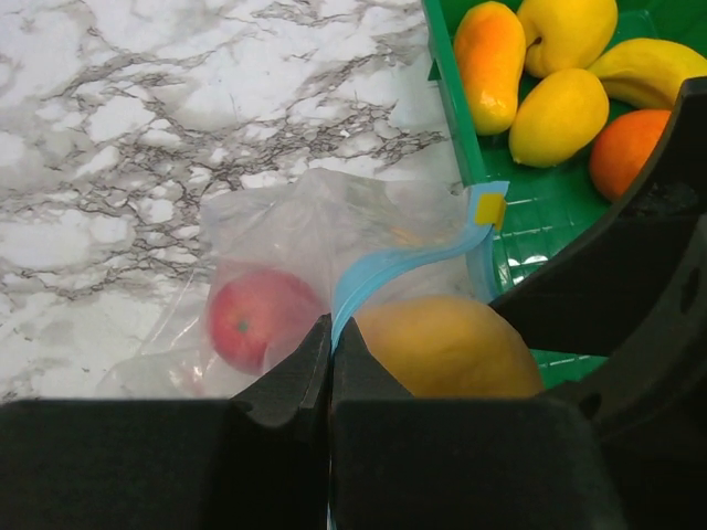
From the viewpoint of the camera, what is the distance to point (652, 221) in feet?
0.46

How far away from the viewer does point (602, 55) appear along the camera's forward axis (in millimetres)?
357

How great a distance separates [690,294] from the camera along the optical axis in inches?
2.58

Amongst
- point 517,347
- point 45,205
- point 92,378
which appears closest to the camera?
point 517,347

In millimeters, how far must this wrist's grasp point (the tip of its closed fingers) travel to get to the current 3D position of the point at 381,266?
27

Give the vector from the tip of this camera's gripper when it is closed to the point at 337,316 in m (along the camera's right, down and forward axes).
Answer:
(0.001, -0.005, -0.016)

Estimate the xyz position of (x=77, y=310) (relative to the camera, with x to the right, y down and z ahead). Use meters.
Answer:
(-0.227, 0.033, 0.348)

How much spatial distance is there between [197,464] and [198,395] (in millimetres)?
337

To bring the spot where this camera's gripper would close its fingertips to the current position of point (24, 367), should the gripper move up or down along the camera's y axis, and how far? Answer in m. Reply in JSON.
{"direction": "down", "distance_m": 0.058}

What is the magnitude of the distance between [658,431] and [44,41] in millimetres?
529

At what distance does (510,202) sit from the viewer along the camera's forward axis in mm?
372

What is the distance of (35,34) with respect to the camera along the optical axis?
39.9cm

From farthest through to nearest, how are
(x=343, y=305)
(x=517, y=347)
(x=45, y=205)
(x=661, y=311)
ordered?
(x=45, y=205) → (x=517, y=347) → (x=343, y=305) → (x=661, y=311)

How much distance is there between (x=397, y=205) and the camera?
37.6 cm

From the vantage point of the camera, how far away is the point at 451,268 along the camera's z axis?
36.0cm

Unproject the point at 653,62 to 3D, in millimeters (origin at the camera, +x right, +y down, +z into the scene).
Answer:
(231, -162, 333)

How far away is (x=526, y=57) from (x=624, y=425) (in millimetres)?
379

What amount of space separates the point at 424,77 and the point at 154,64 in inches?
9.85

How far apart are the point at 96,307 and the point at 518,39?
404 mm

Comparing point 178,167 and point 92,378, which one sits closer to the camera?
point 92,378

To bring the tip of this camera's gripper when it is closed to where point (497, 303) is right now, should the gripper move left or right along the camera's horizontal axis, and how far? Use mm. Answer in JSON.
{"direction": "right", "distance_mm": 68}

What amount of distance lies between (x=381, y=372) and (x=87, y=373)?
33.4 centimetres

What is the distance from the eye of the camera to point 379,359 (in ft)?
0.48

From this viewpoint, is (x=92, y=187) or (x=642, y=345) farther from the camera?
(x=92, y=187)

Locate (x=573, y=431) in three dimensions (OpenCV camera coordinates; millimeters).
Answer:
(16, 12, 32)

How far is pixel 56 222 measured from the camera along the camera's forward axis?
1.191 ft
